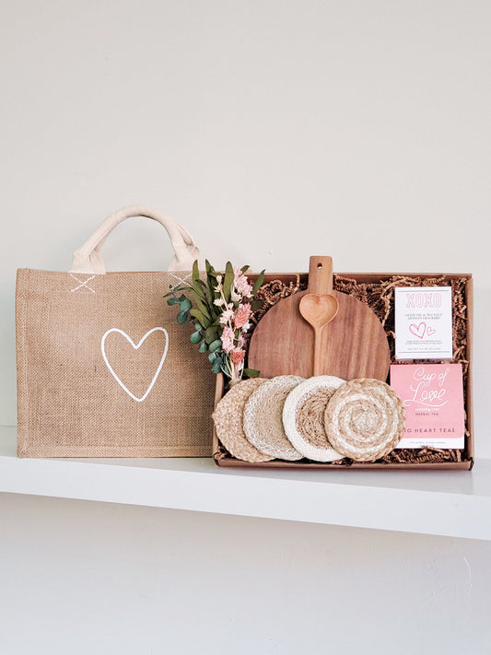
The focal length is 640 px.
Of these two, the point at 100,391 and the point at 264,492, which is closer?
the point at 264,492

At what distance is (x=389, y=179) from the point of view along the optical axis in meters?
0.93

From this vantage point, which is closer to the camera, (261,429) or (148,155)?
(261,429)

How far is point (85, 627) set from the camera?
3.35ft

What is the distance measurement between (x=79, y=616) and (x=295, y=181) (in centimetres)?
76

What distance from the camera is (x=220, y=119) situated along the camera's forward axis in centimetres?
100

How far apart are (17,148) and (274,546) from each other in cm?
77

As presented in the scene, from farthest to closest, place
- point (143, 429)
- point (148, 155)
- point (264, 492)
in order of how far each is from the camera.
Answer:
point (148, 155), point (143, 429), point (264, 492)

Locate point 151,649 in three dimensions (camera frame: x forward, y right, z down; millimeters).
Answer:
(991, -144, 496)

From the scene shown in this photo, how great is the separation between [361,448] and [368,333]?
0.46ft

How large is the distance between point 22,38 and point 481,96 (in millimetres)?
754

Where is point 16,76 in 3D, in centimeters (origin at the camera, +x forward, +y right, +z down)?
(109, -39, -43)

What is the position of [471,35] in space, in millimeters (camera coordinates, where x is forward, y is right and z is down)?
(900, 315, -408)

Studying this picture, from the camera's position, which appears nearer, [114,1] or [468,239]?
[468,239]

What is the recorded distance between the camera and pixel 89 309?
0.85m

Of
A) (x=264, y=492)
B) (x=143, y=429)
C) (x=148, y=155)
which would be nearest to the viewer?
(x=264, y=492)

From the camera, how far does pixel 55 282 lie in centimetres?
86

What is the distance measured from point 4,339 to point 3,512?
29cm

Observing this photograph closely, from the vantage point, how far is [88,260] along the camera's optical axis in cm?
88

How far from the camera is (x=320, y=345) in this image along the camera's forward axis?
0.77 meters

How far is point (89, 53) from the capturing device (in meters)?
1.07

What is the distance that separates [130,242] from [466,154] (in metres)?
0.52

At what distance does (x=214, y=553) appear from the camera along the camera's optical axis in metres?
0.98
